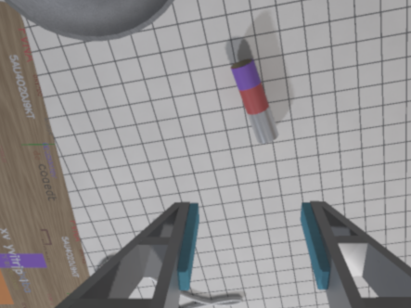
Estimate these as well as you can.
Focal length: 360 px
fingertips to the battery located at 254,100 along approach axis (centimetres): 17
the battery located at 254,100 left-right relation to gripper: right
